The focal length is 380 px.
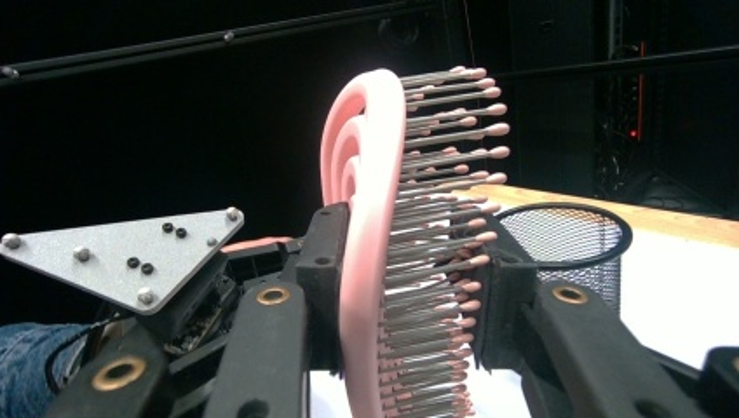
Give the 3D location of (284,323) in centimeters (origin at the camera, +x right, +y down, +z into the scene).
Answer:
(-1.4, 1.9, 6.3)

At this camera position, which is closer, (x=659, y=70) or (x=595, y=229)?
(x=595, y=229)

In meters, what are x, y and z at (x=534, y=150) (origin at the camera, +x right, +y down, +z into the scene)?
(0.701, -0.247, 1.602)

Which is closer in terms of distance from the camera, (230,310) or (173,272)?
(173,272)

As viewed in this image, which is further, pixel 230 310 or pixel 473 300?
pixel 230 310

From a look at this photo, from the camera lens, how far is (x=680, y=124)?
1.56m

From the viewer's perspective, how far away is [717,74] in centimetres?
133.4

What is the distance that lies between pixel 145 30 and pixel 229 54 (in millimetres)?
207

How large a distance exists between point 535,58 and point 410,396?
5.333 ft

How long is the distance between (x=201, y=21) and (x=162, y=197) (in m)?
0.49

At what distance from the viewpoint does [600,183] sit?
1.62m

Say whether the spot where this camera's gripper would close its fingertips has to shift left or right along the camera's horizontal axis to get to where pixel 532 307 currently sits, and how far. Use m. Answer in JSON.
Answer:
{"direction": "right", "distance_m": 0.024}

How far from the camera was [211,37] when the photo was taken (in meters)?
1.00

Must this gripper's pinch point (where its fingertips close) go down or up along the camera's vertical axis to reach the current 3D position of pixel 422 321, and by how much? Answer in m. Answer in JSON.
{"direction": "down", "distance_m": 0.019}

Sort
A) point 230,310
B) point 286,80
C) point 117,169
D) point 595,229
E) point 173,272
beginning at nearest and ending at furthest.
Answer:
point 173,272 < point 230,310 < point 595,229 < point 117,169 < point 286,80

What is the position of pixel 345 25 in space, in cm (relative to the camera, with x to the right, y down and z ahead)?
(-7.1, -57.6, 118.3)

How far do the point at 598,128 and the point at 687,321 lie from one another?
1578 mm

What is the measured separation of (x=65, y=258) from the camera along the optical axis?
0.15 meters

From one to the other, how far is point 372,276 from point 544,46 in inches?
63.87

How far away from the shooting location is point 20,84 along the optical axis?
86.0 centimetres

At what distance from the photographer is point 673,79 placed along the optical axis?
156.9 cm

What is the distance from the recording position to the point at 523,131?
5.226 ft

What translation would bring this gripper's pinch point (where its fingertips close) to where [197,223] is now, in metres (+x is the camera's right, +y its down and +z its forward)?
(-0.087, 0.000, 0.062)

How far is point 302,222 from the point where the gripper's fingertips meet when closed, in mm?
1227

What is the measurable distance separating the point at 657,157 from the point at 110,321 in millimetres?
2175

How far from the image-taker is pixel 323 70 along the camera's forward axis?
1.23 metres

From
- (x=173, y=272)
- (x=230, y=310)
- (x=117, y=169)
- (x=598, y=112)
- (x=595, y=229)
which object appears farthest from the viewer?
(x=598, y=112)
